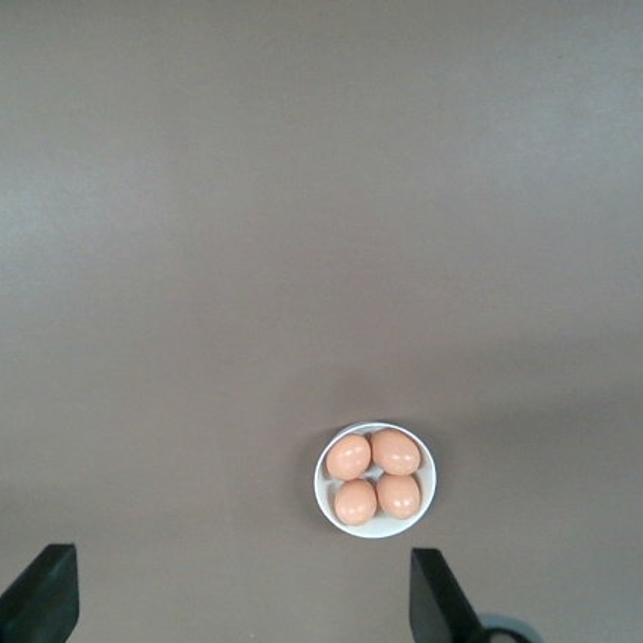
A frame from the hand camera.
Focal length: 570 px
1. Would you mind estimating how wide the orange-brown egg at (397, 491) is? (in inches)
1.6 inches.
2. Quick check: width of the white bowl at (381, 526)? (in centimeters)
11.7 centimeters.
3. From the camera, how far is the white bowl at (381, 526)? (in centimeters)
56.2 centimeters.
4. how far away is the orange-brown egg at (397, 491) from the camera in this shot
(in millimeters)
544 millimeters.
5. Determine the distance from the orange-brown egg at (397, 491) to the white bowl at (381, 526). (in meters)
0.045 meters.
